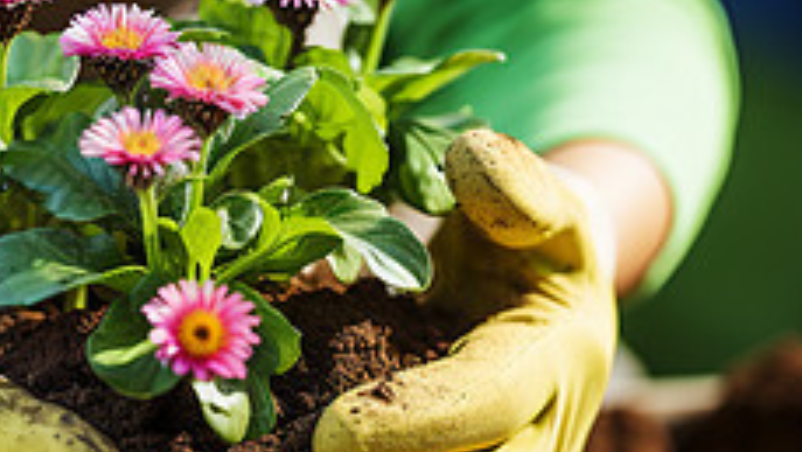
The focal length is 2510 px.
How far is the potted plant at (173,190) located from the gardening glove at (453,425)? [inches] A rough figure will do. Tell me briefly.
It's about 5 inches.
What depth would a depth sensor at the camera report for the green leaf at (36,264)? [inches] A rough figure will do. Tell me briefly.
Looks like 31 inches.
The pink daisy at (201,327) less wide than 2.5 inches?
yes
